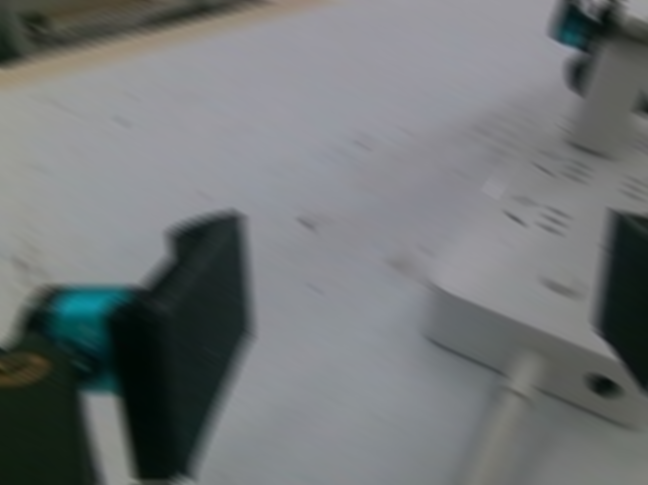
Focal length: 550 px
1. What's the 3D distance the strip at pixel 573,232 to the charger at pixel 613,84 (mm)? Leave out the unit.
77
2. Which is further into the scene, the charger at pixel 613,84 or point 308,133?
point 308,133
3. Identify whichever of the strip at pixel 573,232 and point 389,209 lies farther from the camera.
point 389,209
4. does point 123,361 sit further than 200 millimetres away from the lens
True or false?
False
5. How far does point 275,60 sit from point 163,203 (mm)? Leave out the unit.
182
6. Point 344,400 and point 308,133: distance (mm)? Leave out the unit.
186
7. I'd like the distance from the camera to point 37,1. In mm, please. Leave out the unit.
1672
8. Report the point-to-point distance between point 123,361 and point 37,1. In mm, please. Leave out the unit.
1922
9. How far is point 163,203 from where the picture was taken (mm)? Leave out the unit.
286
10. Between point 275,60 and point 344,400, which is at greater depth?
point 275,60
